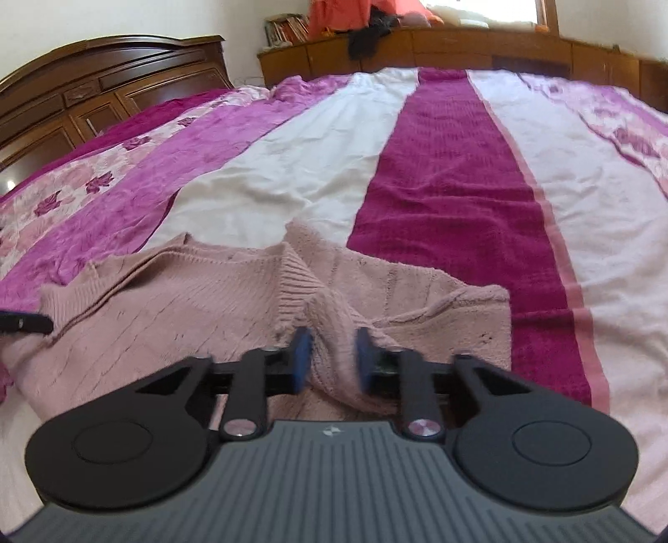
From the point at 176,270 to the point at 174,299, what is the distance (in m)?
0.058

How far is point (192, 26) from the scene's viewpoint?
1.387 m

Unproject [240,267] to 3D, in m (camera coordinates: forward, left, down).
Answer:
(0.262, 0.080, 0.006)

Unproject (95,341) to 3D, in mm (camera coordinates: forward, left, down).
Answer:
(194, 193, 66)

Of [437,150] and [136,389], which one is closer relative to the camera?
[136,389]

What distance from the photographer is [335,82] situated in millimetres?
1103

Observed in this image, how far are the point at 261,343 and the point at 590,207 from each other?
0.315 m

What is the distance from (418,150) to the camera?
393mm

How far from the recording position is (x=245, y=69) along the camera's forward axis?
6.482 feet

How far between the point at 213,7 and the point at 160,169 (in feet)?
6.097

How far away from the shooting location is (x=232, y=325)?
8.11 inches

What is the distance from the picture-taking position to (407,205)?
29.9cm

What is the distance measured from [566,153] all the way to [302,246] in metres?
0.377

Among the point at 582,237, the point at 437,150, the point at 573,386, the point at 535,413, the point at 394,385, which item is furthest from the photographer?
the point at 437,150

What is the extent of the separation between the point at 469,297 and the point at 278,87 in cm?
129.6

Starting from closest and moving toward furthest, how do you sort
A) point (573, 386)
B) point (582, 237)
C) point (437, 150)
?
point (573, 386) < point (582, 237) < point (437, 150)

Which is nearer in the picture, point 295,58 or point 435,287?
point 435,287

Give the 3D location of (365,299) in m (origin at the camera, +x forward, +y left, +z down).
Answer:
(0.215, -0.022, 0.027)

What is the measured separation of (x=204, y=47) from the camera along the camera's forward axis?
4.849 ft

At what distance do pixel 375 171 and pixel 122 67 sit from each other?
4.876 feet

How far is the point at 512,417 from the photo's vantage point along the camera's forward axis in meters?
0.053

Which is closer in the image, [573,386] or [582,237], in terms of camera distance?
[573,386]

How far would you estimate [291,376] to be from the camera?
0.288ft
